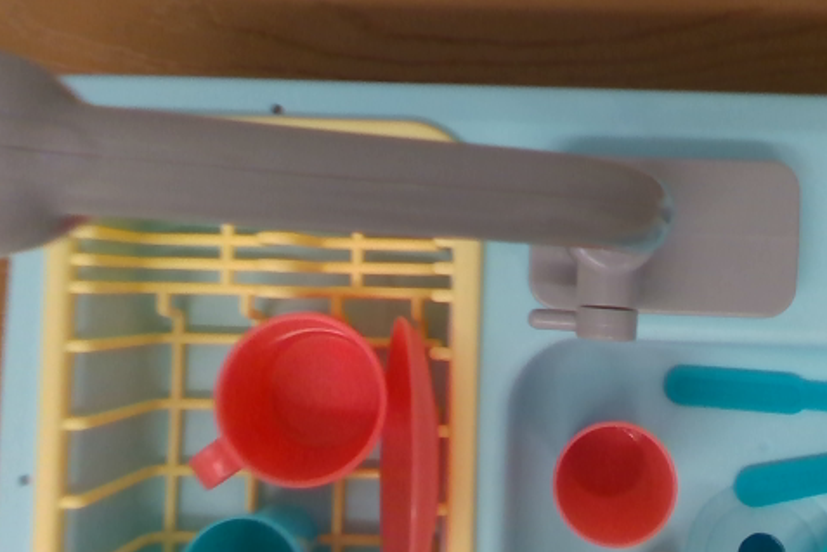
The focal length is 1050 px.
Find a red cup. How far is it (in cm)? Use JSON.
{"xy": [300, 396], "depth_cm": 39.6}
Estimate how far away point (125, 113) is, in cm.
16.9
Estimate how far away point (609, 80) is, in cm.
45.1
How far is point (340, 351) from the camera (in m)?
0.39
